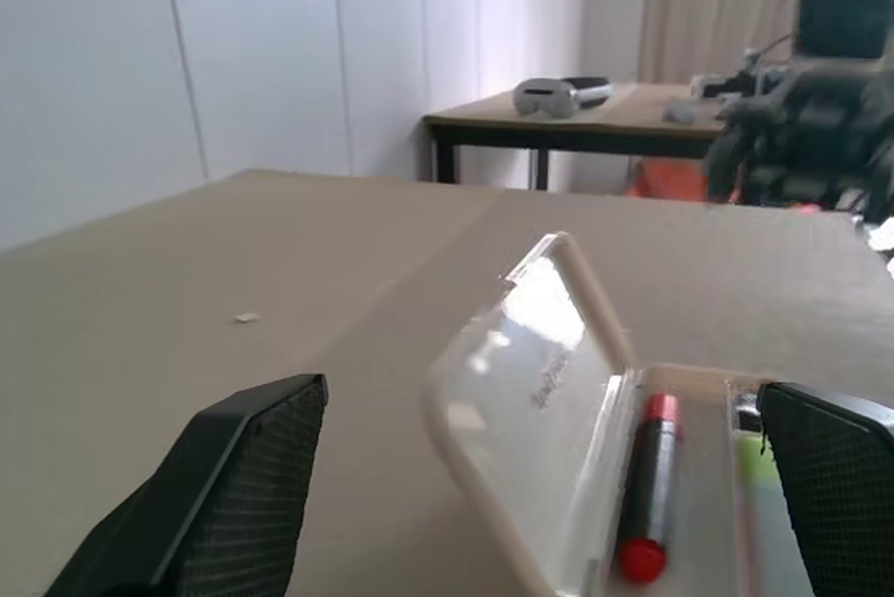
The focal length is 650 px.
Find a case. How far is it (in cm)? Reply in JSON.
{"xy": [538, 389], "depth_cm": 23.8}
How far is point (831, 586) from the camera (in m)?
0.081
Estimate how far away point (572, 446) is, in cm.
24.4
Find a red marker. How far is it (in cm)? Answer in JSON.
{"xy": [642, 532], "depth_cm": 23.2}
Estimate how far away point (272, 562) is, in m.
0.078
